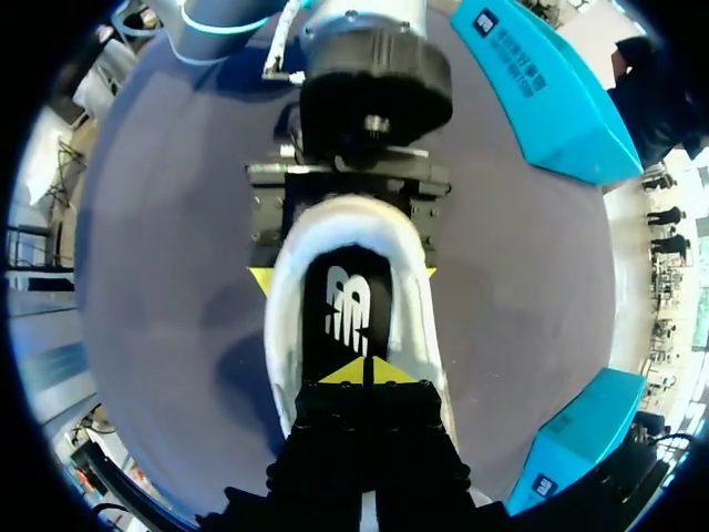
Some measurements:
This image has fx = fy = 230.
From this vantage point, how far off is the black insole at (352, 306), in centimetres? 14.9 centimetres or so.
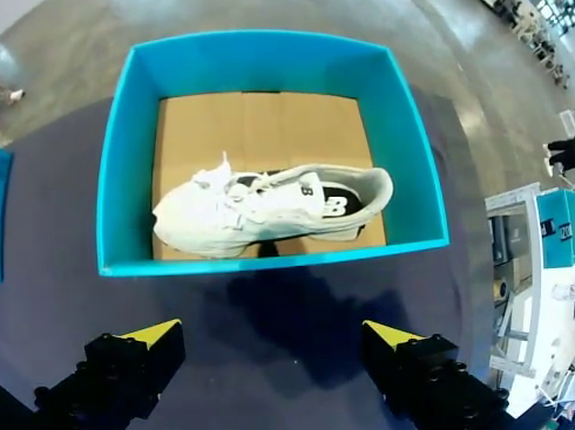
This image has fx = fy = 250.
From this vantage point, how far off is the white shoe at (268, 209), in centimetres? 24.8 centimetres or so.
